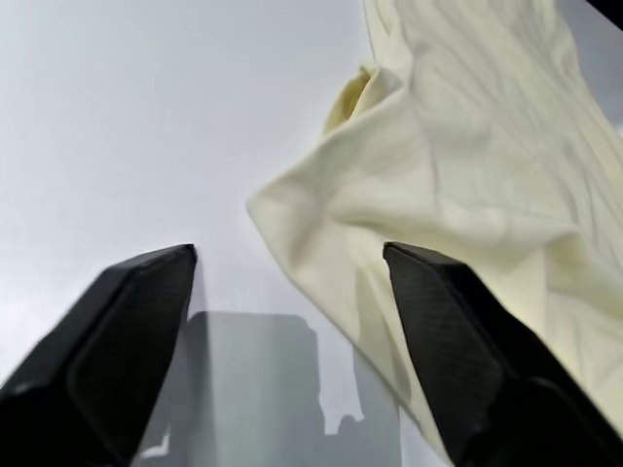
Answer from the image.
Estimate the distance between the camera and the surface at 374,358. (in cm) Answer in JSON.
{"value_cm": 12.1}

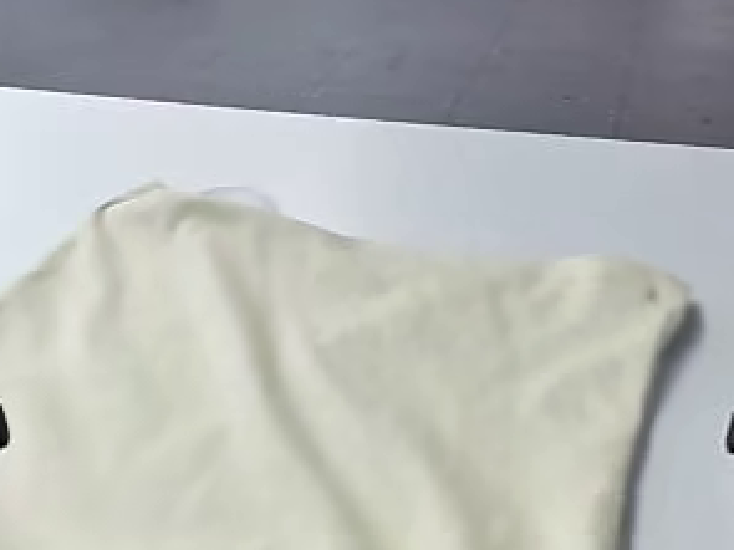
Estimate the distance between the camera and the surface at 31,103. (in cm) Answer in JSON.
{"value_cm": 58.4}

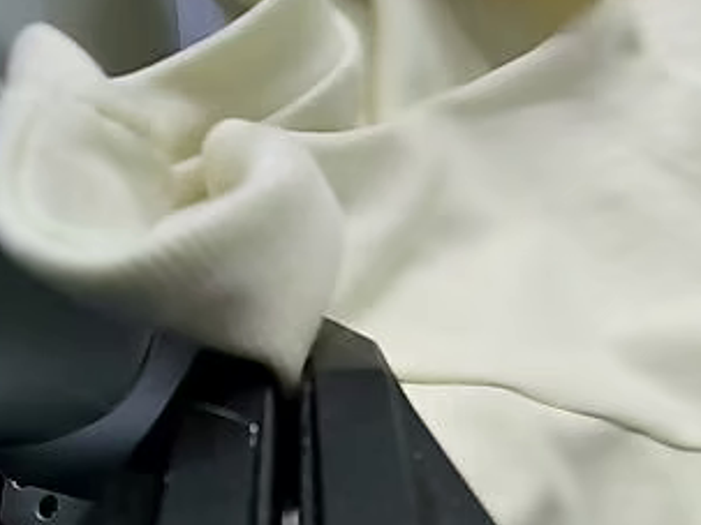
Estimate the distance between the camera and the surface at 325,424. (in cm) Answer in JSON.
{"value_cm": 6.6}

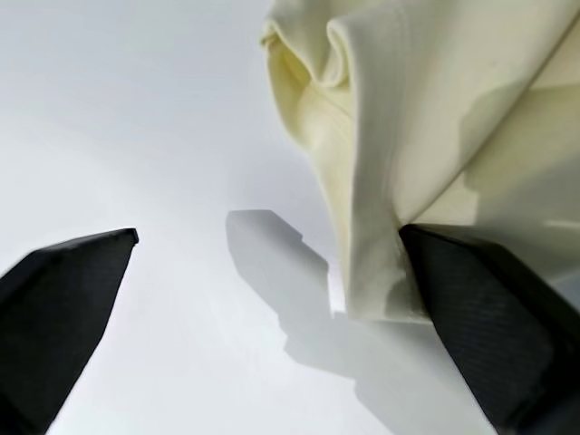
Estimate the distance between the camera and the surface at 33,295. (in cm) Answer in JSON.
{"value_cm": 5.6}

